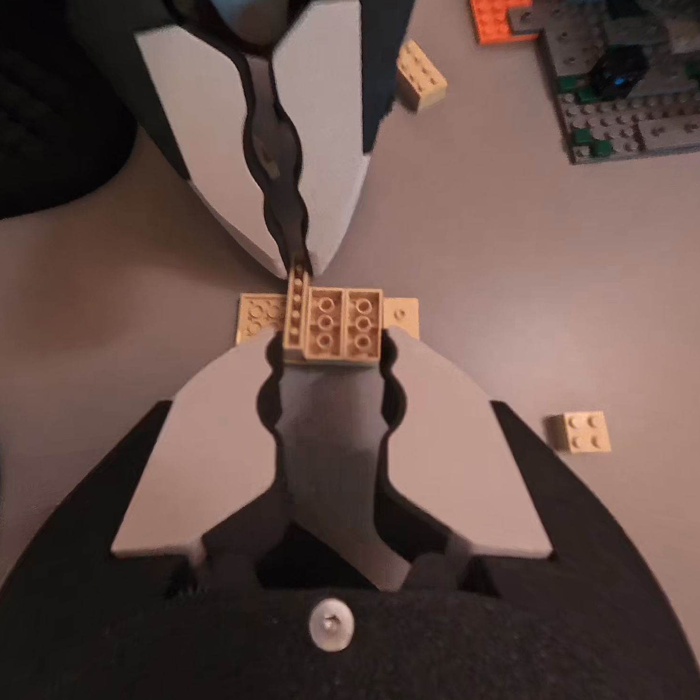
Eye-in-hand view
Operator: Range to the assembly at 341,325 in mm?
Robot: 164 mm
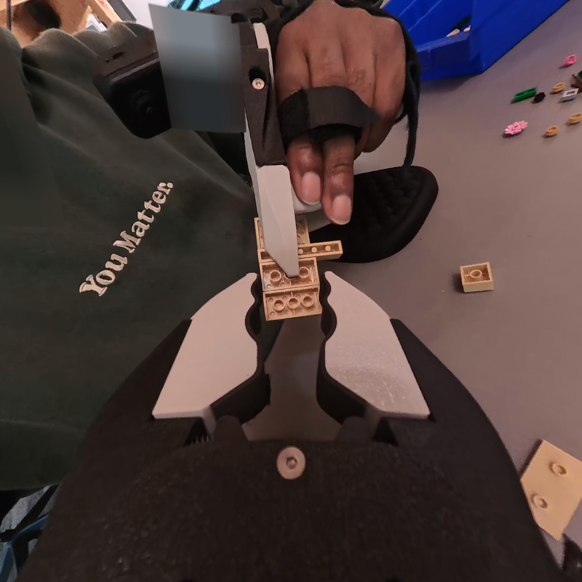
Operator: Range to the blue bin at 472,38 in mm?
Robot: 279 mm
